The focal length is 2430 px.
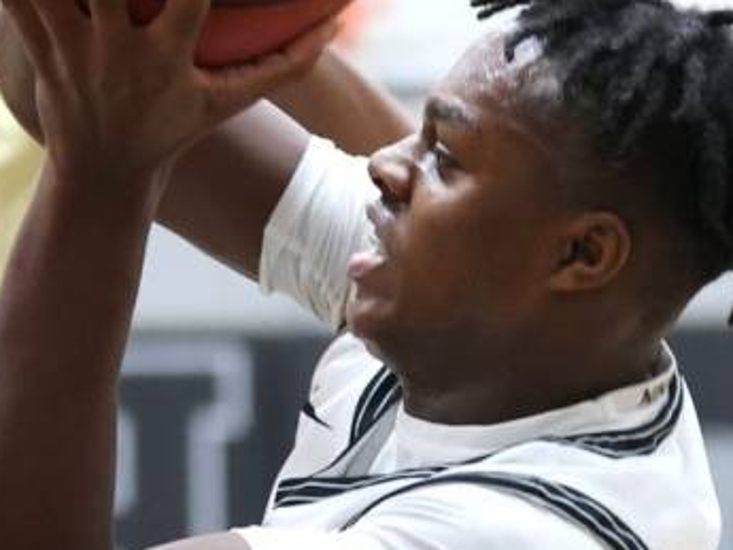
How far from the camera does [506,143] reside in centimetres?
190

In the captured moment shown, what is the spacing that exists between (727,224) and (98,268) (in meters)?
0.58

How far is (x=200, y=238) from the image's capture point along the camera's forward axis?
2.27 meters

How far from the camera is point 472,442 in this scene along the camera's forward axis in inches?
76.6

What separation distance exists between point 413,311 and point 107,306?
0.40 metres

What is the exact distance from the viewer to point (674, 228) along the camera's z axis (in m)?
1.94

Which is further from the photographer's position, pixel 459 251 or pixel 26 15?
pixel 459 251

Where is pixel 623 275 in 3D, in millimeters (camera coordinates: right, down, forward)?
(203, 0, 1930)

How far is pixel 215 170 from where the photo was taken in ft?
7.28

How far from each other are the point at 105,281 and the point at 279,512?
1.68 feet

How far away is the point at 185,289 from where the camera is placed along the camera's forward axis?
10088 mm

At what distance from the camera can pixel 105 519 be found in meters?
1.60

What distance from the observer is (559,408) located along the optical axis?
77.4 inches

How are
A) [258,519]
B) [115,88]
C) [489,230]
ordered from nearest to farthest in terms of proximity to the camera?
[115,88] < [489,230] < [258,519]

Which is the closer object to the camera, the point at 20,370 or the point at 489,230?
the point at 20,370

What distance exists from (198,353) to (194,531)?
0.65m

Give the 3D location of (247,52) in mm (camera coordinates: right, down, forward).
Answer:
(-81, -151, 1648)

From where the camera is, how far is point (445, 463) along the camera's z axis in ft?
6.38

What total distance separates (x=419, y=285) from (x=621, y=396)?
0.20 metres

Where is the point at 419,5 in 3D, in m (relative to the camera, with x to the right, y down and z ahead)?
(0.23, -1.17, 10.57)

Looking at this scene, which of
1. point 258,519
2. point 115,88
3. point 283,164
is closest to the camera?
point 115,88

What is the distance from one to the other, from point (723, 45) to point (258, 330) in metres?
6.04

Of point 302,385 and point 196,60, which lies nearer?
point 196,60
